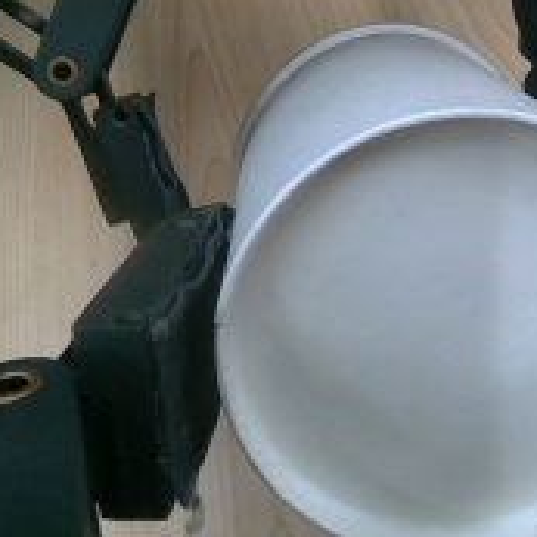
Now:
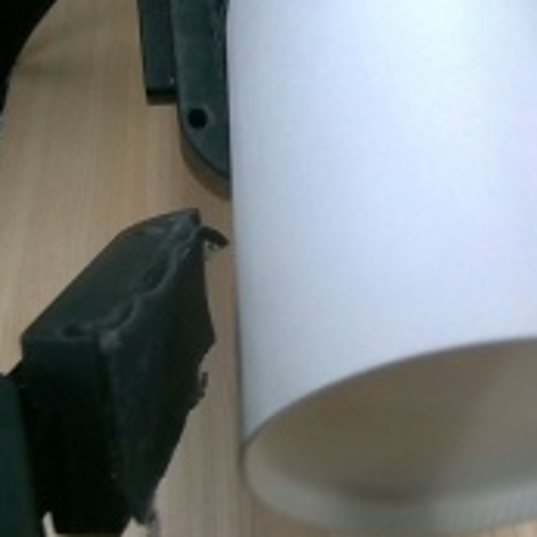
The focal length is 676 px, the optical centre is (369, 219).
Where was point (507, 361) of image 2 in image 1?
moved
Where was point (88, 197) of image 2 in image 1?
[33, 138]
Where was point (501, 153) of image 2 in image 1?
moved
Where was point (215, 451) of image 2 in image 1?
hidden
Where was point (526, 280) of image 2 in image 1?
moved
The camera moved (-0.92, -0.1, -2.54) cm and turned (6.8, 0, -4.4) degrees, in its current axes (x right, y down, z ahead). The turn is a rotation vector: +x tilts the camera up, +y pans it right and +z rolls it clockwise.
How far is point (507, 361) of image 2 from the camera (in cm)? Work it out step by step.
Same point in image 1: it moved, so can't triangulate
Depth ≈ 7.6 cm
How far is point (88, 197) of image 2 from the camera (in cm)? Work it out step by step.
Same point in image 1: (33, 138)
Lens distortion: small
Corrected for the turn = (33, 138) rotated by (-6.8, 0, 4.4) degrees = (40, 193)
Parallax in x = 40 − 88 = -48 px
Pixels from centre = 40 − 369 = -329 px
Depth = (focal length × move right − pixels from centre × move ahead) ÷ parallax = (676 × (-0.92) − (-329) × (-2.54)) ÷ (-48) = (-621.92 − 835.66) ÷ (-48) = -1457.58 ÷ (-48) = 30.4 cm
